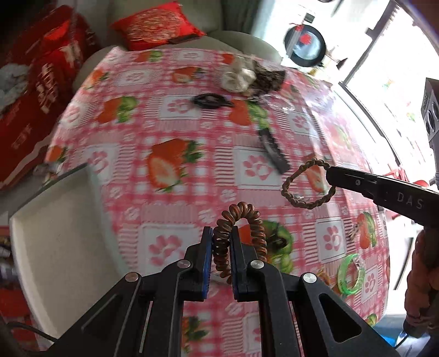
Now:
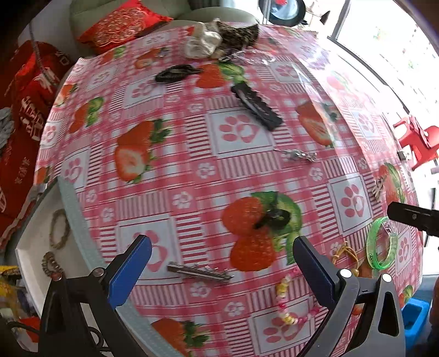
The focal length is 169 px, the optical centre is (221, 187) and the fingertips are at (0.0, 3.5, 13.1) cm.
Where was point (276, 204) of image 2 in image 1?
[276, 232]
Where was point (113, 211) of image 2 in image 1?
[139, 211]
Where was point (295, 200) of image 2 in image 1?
[289, 231]
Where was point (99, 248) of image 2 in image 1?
[119, 242]
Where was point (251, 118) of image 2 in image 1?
[268, 160]
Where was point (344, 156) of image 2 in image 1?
[331, 203]
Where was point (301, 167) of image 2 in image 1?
[298, 206]
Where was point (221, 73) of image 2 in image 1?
[248, 112]
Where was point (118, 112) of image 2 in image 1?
[152, 120]
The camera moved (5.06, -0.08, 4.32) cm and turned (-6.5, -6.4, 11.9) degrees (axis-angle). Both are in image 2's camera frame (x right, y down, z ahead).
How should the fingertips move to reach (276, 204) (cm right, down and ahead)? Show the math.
Same point in image 1: (276, 232)
Lens distortion: too large to triangulate
Depth ~ 17.1 cm
Right of the camera ~ 5.8 cm
Down from the camera ~ 1.8 cm
Offset = (right, down, depth) - fingertips = (5.8, 1.8, 17.1) - (0.0, 3.5, 13.1) = (5.8, -1.7, 4.0) cm
Between the fingers? no
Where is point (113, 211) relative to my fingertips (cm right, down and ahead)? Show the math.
Same point in image 1: (139, 211)
Lens distortion: too large to triangulate
Depth ~ 16.9 cm
Right of the camera ~ -12.7 cm
Down from the camera ~ 2.8 cm
Offset = (right, down, depth) - fingertips = (-12.7, 2.8, 16.9) - (0.0, 3.5, 13.1) = (-12.7, -0.7, 3.8) cm
Between the fingers? no
